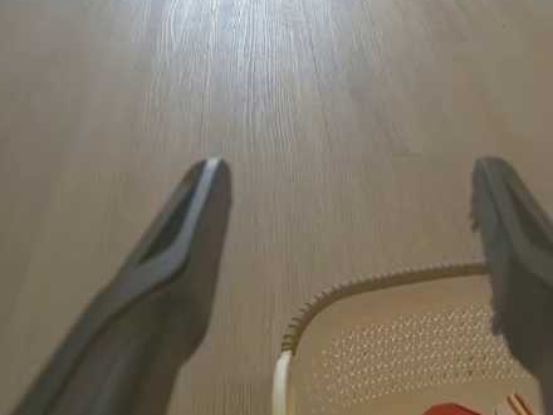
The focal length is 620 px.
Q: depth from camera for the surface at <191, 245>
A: 9.4 cm
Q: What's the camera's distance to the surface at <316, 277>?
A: 70.2 cm
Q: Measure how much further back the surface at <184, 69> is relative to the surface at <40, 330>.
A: 33.0 cm
